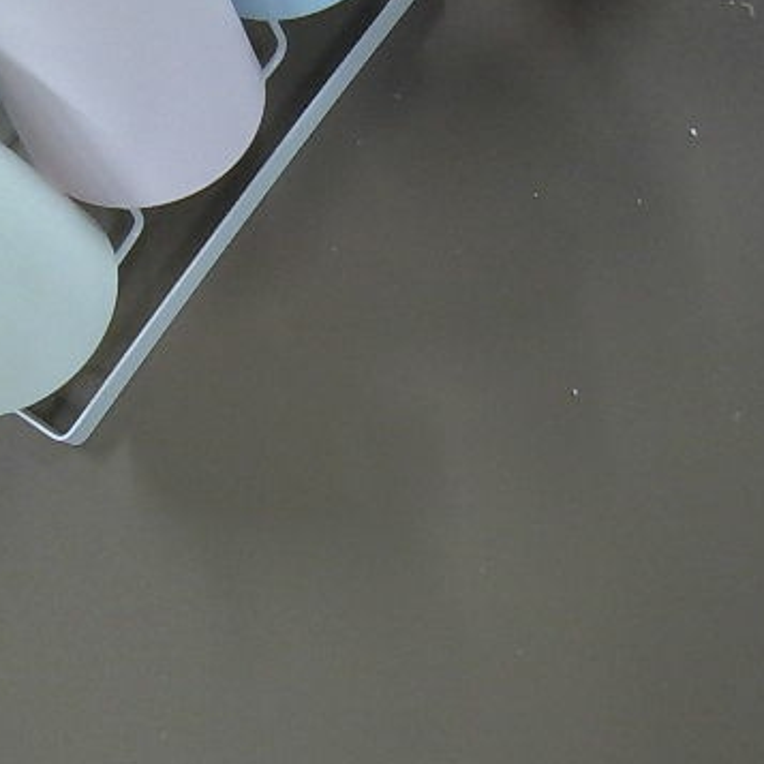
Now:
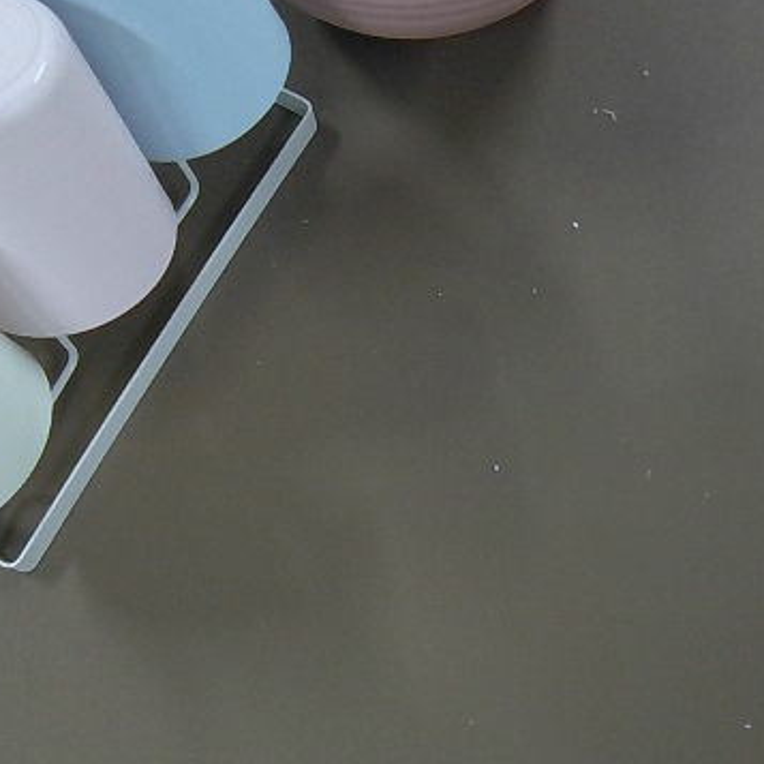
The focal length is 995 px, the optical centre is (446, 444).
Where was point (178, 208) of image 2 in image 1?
[264, 66]
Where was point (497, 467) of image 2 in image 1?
[576, 391]
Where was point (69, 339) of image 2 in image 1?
[140, 209]
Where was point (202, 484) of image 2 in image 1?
[263, 374]
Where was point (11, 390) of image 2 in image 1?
[73, 267]
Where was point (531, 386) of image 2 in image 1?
[623, 307]
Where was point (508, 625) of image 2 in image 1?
[568, 558]
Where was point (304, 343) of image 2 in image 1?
[385, 233]
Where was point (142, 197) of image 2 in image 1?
[230, 65]
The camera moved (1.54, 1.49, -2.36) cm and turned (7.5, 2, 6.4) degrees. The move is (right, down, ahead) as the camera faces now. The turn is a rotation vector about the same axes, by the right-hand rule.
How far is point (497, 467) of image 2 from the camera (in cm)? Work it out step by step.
Same point in image 1: (576, 391)
Lens distortion: small
Corrected for the turn = (576, 391) rotated by (-7.5, -2, -6.4) degrees = (542, 509)
Parallax in x = 542 - 497 = 45 px
Pixels from centre = 542 - 446 = 96 px
Depth = (focal length × move right - pixels from centre × move ahead) / parallax = (995 × 1.54 - 96 × (-2.36)) / 45 = (1532.3 - (-226.56)) / 45 = 1758.86 / 45 = 39.1 cm
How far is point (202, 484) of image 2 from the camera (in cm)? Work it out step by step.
Same point in image 1: (263, 374)
Lens distortion: small
Corrected for the turn = (263, 374) rotated by (-7.5, -2, -6.4) degrees = (227, 527)
Parallax in y = 527 - 484 = 43 px
Pixels from centre = 527 - 444 = 83 px
Depth = (focal length × move down - pixels from centre × move ahead) / parallax = (995 × 1.49 - 83 × (-2.36)) / 43 = (1482.55 - (-195.88)) / 43 = 1678.43 / 43 = 39.0 cm
